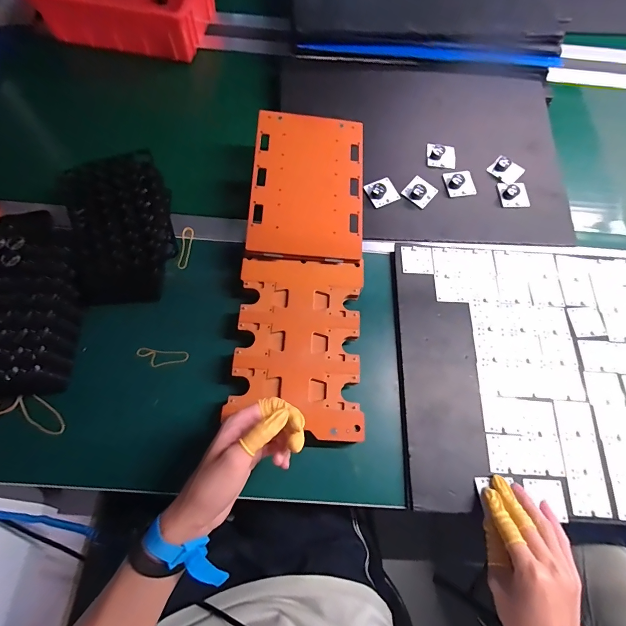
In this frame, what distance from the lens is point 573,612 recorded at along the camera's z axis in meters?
0.322

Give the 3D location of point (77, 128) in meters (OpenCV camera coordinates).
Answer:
(-0.588, -0.460, 0.859)

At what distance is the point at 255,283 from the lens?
47.1cm

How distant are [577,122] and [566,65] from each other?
0.105 metres

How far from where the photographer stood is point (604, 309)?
1.653ft

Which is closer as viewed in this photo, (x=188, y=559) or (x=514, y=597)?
(x=188, y=559)

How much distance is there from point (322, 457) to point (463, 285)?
0.315 metres

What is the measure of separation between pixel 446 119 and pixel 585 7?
1.527ft

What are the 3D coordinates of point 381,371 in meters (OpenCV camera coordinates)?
(0.092, 0.078, 0.460)

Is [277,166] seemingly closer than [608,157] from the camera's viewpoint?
Yes

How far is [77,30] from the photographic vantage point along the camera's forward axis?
60.8cm

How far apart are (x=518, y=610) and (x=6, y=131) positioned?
3.602ft

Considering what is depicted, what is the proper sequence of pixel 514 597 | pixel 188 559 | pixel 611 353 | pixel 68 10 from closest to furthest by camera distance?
pixel 188 559 → pixel 514 597 → pixel 611 353 → pixel 68 10

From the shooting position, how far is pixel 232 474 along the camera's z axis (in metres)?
0.292

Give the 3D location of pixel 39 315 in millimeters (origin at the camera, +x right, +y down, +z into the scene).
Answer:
(-327, 3, 411)

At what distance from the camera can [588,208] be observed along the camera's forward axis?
57.7 centimetres

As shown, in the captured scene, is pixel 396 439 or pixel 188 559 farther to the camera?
pixel 396 439

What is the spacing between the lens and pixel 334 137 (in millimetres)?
518

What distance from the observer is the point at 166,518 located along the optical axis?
0.972 ft

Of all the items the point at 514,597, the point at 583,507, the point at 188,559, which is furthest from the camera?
the point at 583,507

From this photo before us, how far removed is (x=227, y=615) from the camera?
396mm

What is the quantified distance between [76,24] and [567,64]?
0.880 meters

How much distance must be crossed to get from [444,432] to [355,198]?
340 millimetres
